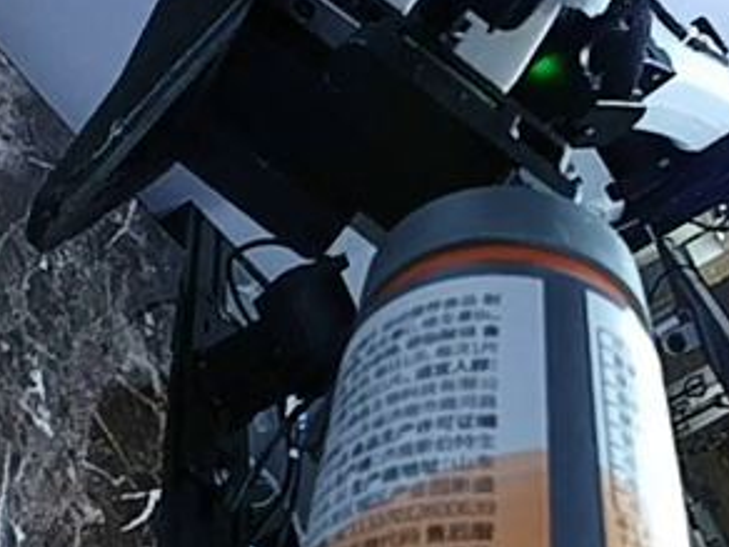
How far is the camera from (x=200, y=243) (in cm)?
77.8

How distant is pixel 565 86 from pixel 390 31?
12.2 cm

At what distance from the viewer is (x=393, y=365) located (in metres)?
0.114

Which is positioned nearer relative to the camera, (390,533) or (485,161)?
(390,533)

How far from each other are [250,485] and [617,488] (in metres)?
0.546

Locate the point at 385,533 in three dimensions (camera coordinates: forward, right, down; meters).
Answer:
(0.092, 0.002, 0.029)

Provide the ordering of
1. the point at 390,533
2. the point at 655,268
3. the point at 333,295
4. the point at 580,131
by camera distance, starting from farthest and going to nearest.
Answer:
the point at 655,268
the point at 333,295
the point at 580,131
the point at 390,533

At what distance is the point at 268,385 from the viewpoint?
620 mm

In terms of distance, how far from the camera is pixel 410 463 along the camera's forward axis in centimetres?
9.8

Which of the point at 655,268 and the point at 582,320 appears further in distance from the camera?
the point at 655,268

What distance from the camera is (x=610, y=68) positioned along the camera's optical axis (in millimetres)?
307

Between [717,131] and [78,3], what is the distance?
514 mm

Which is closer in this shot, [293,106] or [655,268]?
[293,106]

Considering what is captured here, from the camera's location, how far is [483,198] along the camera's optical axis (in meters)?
0.139

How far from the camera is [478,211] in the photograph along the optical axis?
5.36 inches

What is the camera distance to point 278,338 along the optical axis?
23.54 inches

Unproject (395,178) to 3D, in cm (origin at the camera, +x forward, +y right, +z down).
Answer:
(22.2, 0.8, -2.5)

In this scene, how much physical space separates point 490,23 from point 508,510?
0.122 m

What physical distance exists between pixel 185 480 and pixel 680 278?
0.642 metres

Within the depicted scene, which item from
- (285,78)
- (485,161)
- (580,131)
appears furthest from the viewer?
(580,131)

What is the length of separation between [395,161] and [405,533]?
14.0 cm

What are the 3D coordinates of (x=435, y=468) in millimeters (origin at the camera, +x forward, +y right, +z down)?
(96, 8, 22)

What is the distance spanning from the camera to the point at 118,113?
6.69 inches
